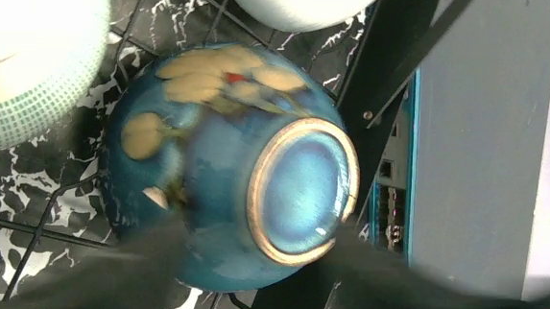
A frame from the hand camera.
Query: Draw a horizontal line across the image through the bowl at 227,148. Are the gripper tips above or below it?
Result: below
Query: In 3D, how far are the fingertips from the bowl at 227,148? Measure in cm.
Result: 2.8
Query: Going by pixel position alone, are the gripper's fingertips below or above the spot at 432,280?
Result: above
